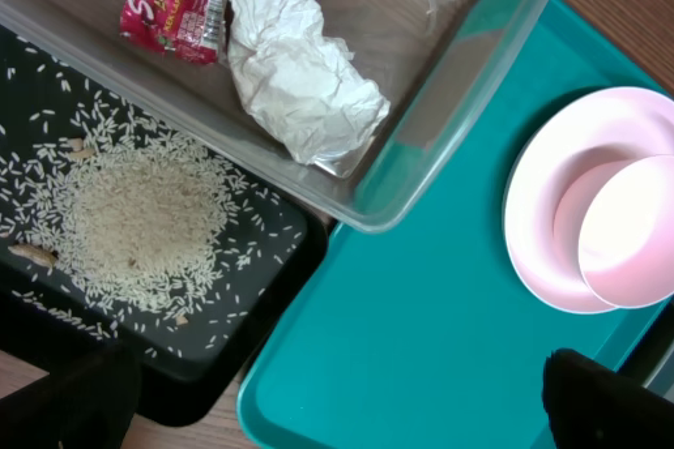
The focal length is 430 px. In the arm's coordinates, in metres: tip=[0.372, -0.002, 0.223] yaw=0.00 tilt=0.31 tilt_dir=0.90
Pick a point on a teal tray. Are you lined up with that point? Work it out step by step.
Teal tray: at (416, 337)
Going straight down, the gripper lands at: (284, 196)
Offset right in the image ≈ 0.108 m
Offset up in the image ≈ -0.125 m
Image right, in the arm's axes = (cos(yaw), sin(yaw)) = (cos(0.00), sin(0.00)) = (1.000, 0.000)
Image up, in the arm's axes = (-sin(yaw), cos(yaw)) = (0.000, 1.000)
Move = offset right × image right + offset up × image up = 0.108 × (1.000, 0.000) + (-0.125) × (0.000, 1.000) = (0.108, -0.125) m
New position = tip + move = (0.372, -0.002) + (0.108, -0.125) = (0.480, -0.127) m
Length of the move = √(0.108² + (-0.125)²) = 0.165 m
Lined up (within 0.02 m)? 0.165 ≥ 0.02, so no
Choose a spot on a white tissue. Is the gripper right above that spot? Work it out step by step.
White tissue: at (308, 98)
Going straight down, the gripper lands at: (284, 196)
Offset right in the image ≈ 0.013 m
Offset up in the image ≈ 0.067 m
Image right, in the arm's axes = (cos(yaw), sin(yaw)) = (cos(0.00), sin(0.00)) = (1.000, 0.000)
Image up, in the arm's axes = (-sin(yaw), cos(yaw)) = (0.000, 1.000)
Move = offset right × image right + offset up × image up = 0.013 × (1.000, 0.000) + 0.067 × (0.000, 1.000) = (0.013, 0.067) m
New position = tip + move = (0.372, -0.002) + (0.013, 0.067) = (0.385, 0.065) m
Length of the move = √(0.013² + 0.067²) = 0.068 m
Lined up (within 0.02 m)? 0.068 ≥ 0.02, so no
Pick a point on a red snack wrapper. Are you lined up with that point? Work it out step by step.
Red snack wrapper: at (173, 13)
Going straight down, the gripper lands at: (284, 196)
Offset right in the image ≈ -0.066 m
Offset up in the image ≈ 0.118 m
Image right, in the arm's axes = (cos(yaw), sin(yaw)) = (cos(0.00), sin(0.00)) = (1.000, 0.000)
Image up, in the arm's axes = (-sin(yaw), cos(yaw)) = (0.000, 1.000)
Move = offset right × image right + offset up × image up = -0.066 × (1.000, 0.000) + 0.118 × (0.000, 1.000) = (-0.066, 0.118) m
New position = tip + move = (0.372, -0.002) + (-0.066, 0.118) = (0.306, 0.116) m
Length of the move = √((-0.066)² + 0.118²) = 0.135 m
Lined up (within 0.02 m)? 0.135 ≥ 0.02, so no
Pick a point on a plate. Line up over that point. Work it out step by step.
Plate: at (625, 123)
Going straight down, the gripper lands at: (284, 196)
Offset right in the image ≈ 0.272 m
Offset up in the image ≈ 0.055 m
Image right, in the arm's axes = (cos(yaw), sin(yaw)) = (cos(0.00), sin(0.00)) = (1.000, 0.000)
Image up, in the arm's axes = (-sin(yaw), cos(yaw)) = (0.000, 1.000)
Move = offset right × image right + offset up × image up = 0.272 × (1.000, 0.000) + 0.055 × (0.000, 1.000) = (0.272, 0.055) m
New position = tip + move = (0.372, -0.002) + (0.272, 0.055) = (0.644, 0.053) m
Length of the move = √(0.272² + 0.055²) = 0.278 m
Lined up to begin with (within 0.02 m)? 0.278 ≥ 0.02, so no
